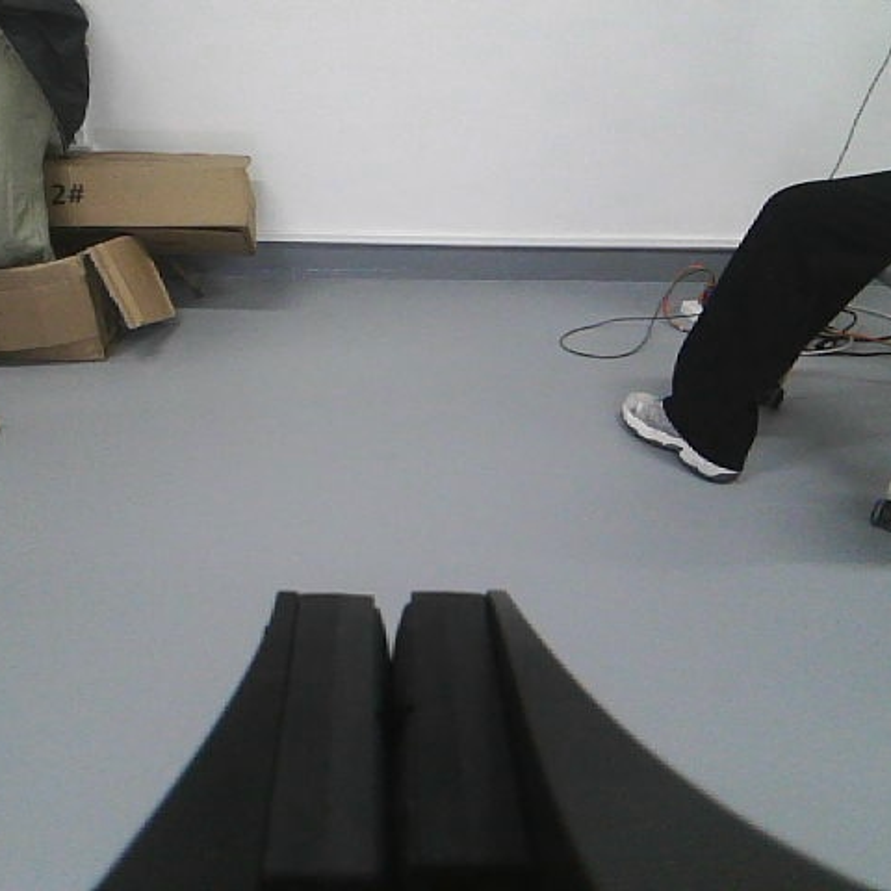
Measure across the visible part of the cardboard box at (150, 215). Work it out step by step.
Real size ≈ 25.6 cm
Edges: (150, 153), (150, 251)
Size in pixels = 251 - 153 = 98 px
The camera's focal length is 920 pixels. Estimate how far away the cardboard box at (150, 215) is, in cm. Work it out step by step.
Distance from the camera = focal length * real size / size in pixels = 920 * 25.6 / 98 = 240.3 cm
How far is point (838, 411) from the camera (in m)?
2.089
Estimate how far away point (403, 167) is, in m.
2.549
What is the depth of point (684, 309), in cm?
252.3
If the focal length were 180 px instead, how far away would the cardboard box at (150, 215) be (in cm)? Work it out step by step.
Distance from the camera = focal length * real size / size in pixels = 180 * 25.6 / 98 = 47.0 cm
